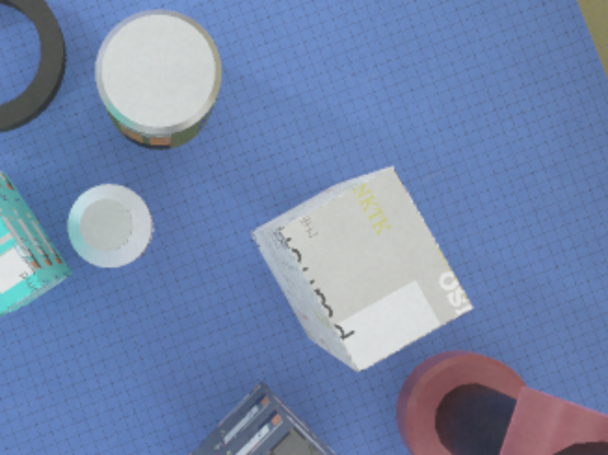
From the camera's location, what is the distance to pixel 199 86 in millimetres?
585

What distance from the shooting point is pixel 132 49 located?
0.580m

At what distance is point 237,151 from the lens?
69.8cm

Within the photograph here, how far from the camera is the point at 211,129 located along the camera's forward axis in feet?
2.283

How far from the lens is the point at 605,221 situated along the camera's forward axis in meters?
0.732

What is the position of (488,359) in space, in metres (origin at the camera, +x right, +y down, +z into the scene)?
(0.118, 0.086, 0.686)

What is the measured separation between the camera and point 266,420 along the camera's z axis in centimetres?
58.7

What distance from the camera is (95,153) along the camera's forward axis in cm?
68.5

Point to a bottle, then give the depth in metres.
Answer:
(110, 225), 0.570 metres

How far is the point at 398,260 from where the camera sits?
529 mm

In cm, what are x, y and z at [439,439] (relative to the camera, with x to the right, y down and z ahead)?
(8.6, 13.6, 67.6)
